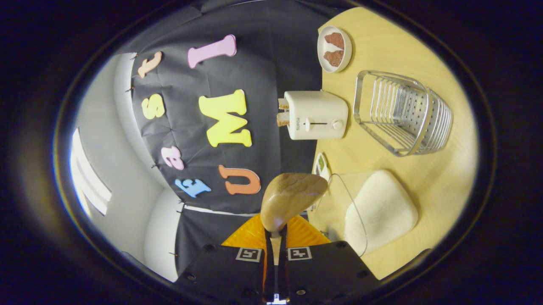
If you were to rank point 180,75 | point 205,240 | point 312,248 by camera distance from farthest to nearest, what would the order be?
point 205,240
point 180,75
point 312,248

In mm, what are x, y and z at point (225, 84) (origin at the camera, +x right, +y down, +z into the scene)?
(-231, -396, 554)

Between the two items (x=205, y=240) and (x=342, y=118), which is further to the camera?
(x=205, y=240)

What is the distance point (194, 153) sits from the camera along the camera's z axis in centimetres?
84.3

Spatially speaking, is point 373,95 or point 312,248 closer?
point 312,248

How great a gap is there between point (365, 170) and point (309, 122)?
0.201m

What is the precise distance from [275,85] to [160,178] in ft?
7.439

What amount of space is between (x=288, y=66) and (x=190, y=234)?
1.793 metres

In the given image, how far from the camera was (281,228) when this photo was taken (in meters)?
0.099

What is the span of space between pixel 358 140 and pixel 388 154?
0.123 m

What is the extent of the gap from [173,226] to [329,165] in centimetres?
187.2

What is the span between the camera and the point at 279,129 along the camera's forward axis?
68.2 centimetres

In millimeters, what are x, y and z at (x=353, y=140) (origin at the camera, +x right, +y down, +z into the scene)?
(233, -50, 340)

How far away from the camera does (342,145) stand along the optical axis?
0.415 m

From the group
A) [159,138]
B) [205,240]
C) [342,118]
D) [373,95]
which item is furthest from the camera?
[205,240]

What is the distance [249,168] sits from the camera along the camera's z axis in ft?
2.831

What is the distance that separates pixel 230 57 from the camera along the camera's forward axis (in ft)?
1.476

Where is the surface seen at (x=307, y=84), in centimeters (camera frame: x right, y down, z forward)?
(16.1, -36.8, 52.4)

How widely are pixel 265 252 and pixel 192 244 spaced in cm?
172.6

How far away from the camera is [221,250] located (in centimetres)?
5.9

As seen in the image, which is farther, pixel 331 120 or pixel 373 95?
pixel 331 120

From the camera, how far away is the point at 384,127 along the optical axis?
195 millimetres

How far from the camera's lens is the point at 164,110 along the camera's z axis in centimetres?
66.0
